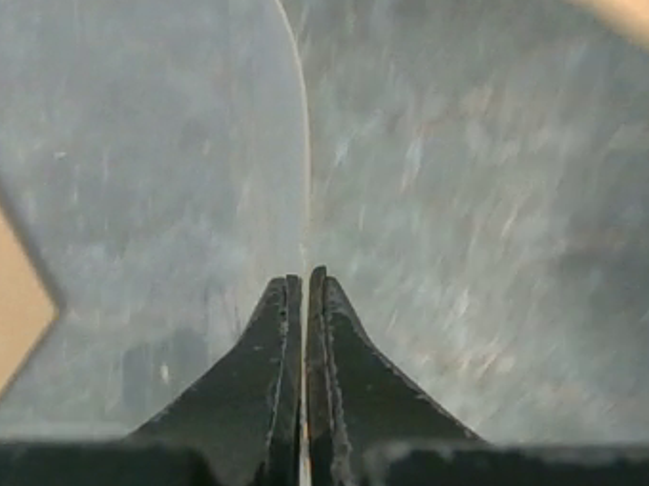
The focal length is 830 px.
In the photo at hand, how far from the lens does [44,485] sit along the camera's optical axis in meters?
0.033

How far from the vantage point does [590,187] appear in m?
0.181

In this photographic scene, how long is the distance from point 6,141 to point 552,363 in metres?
0.217

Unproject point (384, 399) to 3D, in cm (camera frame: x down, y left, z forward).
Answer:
(1.7, -0.6, 9.0)

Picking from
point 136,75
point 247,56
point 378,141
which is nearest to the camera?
point 378,141

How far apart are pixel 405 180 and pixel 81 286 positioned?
135 mm

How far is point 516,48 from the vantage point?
187mm

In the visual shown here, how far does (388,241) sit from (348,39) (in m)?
0.054

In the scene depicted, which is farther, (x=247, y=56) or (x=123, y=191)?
(x=123, y=191)

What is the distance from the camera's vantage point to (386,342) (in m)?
0.216

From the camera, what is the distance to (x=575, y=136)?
182mm

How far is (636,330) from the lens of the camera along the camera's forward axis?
0.585 ft

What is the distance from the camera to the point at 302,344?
0.356 ft

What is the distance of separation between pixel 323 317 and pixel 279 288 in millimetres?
18

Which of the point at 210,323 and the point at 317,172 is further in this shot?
the point at 210,323

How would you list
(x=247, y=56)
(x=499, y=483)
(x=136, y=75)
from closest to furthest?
1. (x=499, y=483)
2. (x=247, y=56)
3. (x=136, y=75)

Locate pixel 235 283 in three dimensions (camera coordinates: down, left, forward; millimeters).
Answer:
(12, 26, 245)

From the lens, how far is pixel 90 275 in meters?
0.284

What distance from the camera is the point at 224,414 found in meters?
0.085

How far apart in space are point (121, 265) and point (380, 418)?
0.671 ft

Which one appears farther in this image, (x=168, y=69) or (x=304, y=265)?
(x=168, y=69)

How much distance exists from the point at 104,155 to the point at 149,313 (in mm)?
55

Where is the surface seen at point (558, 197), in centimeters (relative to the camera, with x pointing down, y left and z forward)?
(-1.0, -5.2, 18.5)
